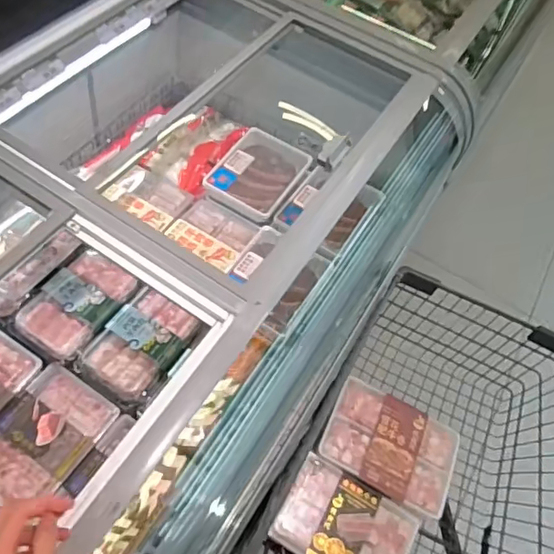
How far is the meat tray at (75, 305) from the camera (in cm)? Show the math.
Edges: (114, 263), (35, 345)
Real size ~ 22.8 cm
Size in pixels = sqrt((114 - 35)**2 + (345 - 263)**2) = 114 px
Focal length ~ 520 px
Distance from the camera = focal length * real size / size in pixels = 520 * 22.8 / 114 = 104.0 cm
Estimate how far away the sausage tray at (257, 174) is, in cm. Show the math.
Edges: (284, 141), (230, 207)
Real size ~ 20.4 cm
Size in pixels = sqrt((284 - 230)**2 + (207 - 141)**2) = 85 px
Distance from the camera = focal length * real size / size in pixels = 520 * 20.4 / 85 = 124.8 cm
